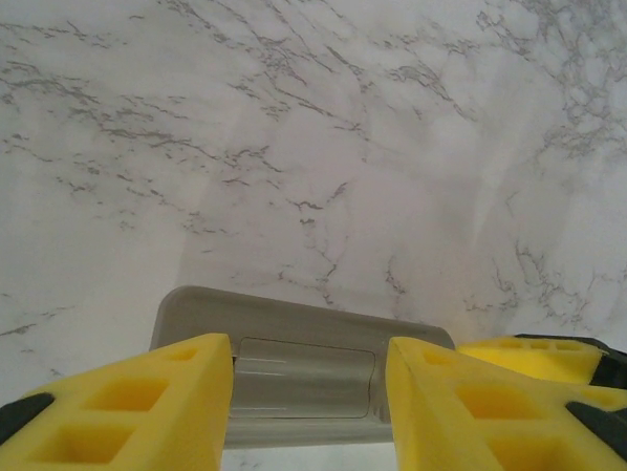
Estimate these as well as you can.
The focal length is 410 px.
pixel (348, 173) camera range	18.1cm
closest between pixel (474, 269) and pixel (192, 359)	pixel (192, 359)
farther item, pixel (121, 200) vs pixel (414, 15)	pixel (414, 15)
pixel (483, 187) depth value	23.1cm
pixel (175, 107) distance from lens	14.2cm
